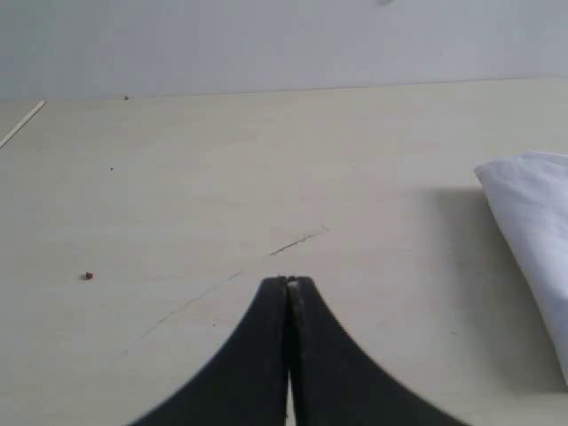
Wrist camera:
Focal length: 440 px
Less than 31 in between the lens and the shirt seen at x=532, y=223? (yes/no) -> Yes.
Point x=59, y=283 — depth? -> ~14.3 in.
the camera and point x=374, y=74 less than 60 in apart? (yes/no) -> Yes.
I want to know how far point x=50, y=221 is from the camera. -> ~17.0 in.
